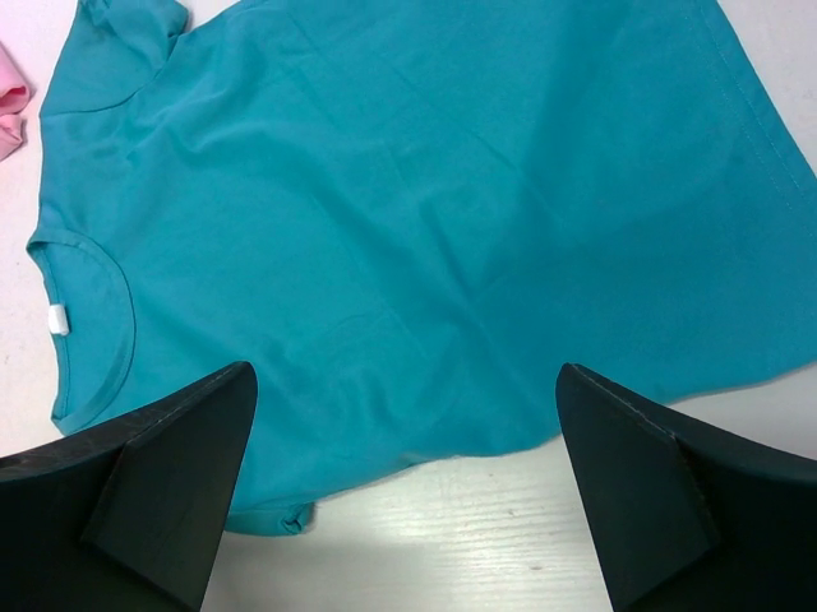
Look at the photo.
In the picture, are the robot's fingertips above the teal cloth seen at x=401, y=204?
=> No.
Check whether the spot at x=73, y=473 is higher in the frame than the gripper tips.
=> No.
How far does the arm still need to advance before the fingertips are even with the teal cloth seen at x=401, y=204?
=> 7.8 in ahead.
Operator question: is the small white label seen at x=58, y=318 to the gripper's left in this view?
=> yes
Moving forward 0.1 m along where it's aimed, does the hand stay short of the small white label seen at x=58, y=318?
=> yes
